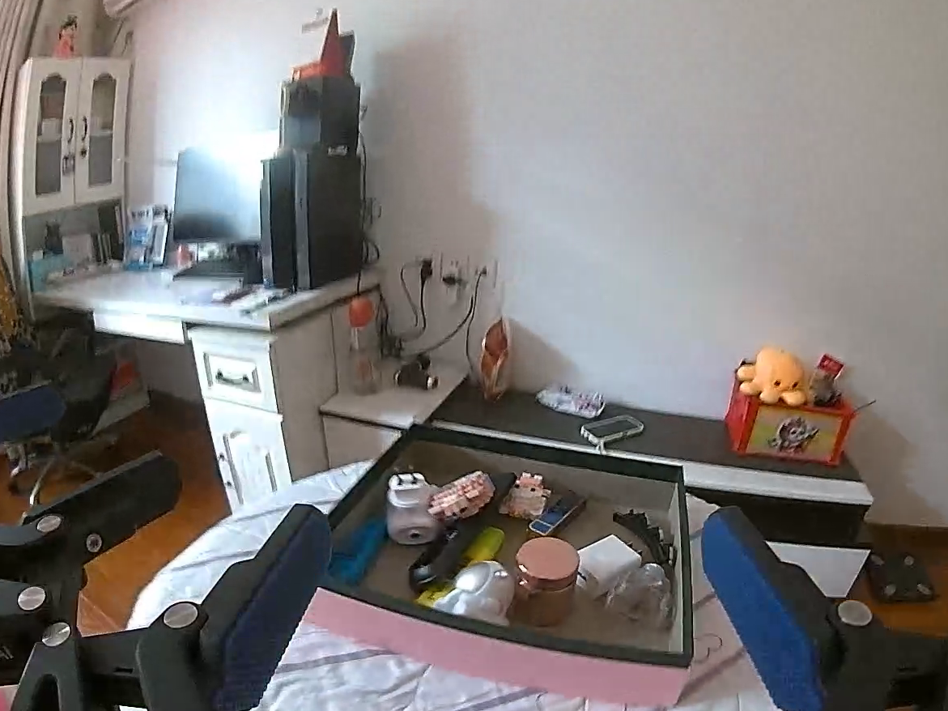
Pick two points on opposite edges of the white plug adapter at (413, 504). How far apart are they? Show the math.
True size ≈ 6.3 cm
Opposite edges: (413, 472), (413, 546)
Apparent size = 546 - 472 = 74 px
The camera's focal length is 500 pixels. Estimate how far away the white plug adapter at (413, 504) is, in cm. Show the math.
Depth = focal length * true size / apparent size = 500 * 6.3 / 74 = 42.6 cm
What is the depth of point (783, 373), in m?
1.115
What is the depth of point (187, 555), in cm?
35.3
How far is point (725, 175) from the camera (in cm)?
116.8
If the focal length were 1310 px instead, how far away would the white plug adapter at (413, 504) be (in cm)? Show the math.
Depth = focal length * true size / apparent size = 1310 * 6.3 / 74 = 111.5 cm
